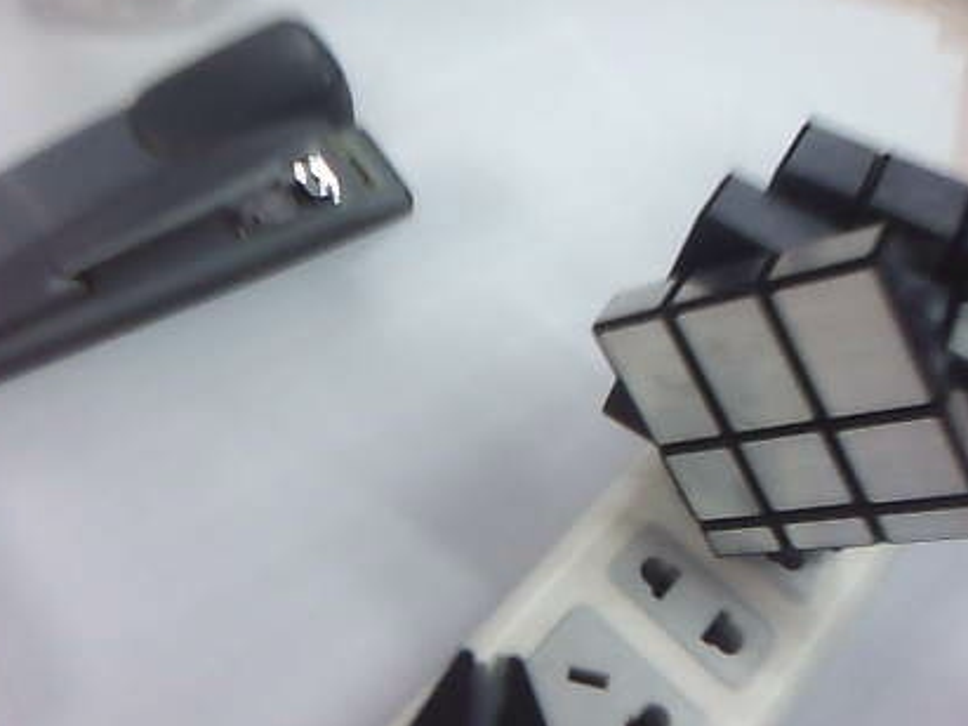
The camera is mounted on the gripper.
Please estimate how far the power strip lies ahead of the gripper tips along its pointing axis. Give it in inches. 3.1 inches.
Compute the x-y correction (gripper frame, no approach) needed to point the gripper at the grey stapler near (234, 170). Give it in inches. Left by 2.9 inches / down by 1.0 inches.
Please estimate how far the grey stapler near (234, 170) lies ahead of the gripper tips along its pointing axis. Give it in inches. 6.2 inches.
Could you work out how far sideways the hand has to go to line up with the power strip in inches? Right by 0.9 inches.
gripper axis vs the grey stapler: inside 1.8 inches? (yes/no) No.
